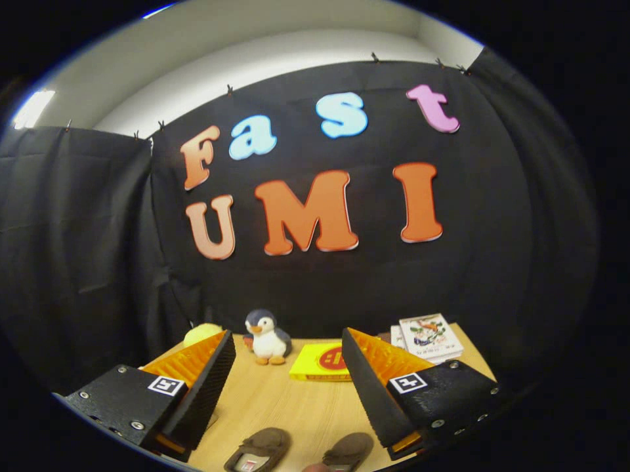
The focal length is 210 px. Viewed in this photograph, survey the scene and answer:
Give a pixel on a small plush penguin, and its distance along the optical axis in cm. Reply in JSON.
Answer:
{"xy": [268, 337], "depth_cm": 59.9}

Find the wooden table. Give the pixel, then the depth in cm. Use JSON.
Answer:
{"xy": [281, 400], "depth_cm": 39.2}

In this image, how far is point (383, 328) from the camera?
0.724 metres

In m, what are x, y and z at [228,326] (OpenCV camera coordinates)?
(-0.428, 0.532, 0.941)

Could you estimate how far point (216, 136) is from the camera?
83.9cm

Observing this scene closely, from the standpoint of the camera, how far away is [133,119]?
1075 mm

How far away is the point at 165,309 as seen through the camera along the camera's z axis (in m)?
0.938

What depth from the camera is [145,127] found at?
1.035m

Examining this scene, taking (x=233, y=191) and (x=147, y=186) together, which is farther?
(x=147, y=186)

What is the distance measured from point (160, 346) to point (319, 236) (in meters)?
1.150

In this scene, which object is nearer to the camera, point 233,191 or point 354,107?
point 354,107

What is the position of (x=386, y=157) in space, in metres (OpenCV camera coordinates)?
(0.250, -0.308, 0.665)

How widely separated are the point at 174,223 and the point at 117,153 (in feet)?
2.338

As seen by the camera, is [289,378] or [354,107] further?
[354,107]

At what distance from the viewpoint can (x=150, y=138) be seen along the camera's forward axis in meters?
0.985

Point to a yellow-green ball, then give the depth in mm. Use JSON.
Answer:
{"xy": [202, 333], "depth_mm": 603}

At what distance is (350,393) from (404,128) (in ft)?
3.112

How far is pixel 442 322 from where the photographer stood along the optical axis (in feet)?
1.761

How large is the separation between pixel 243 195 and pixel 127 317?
3.183 feet

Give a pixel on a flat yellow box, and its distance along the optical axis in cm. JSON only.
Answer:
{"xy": [320, 362], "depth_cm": 50.4}

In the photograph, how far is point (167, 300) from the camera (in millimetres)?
959
